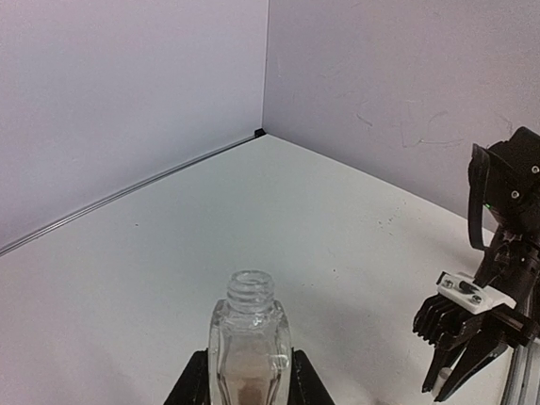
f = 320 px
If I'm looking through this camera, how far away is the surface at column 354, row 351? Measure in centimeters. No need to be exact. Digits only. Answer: 35
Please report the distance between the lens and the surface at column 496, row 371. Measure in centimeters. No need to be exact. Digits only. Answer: 31
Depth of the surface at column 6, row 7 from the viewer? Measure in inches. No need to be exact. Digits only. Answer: 12
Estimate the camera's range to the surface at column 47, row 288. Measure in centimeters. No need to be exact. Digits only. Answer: 38
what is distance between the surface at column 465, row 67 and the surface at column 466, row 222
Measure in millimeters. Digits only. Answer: 315
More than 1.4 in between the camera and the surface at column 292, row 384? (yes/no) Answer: Yes
